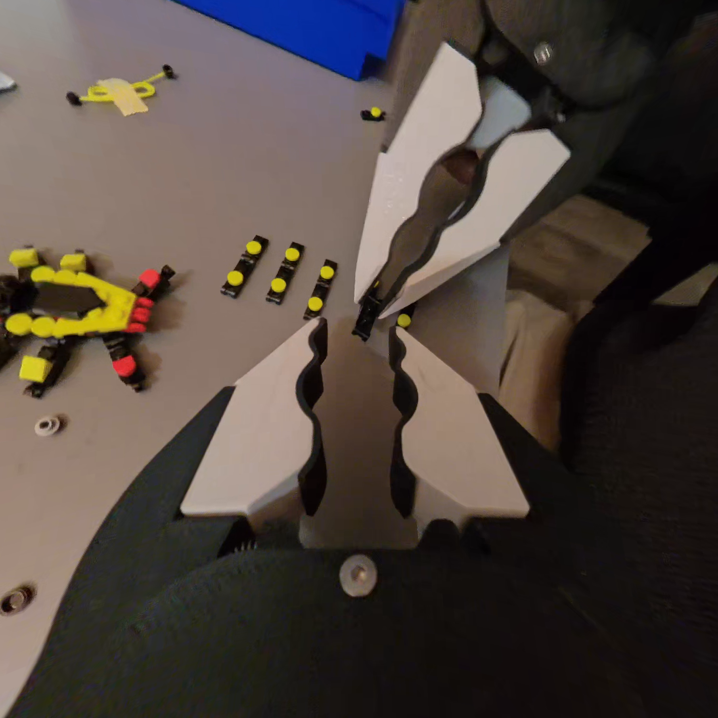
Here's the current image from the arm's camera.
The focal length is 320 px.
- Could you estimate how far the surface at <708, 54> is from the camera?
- approx. 0.193 metres
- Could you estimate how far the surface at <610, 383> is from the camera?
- approx. 0.179 metres
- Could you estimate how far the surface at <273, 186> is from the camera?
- approx. 0.220 metres
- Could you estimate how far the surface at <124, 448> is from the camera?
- approx. 0.141 metres
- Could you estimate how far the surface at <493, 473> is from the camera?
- approx. 0.070 metres
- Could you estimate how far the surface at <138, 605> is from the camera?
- approx. 0.051 metres
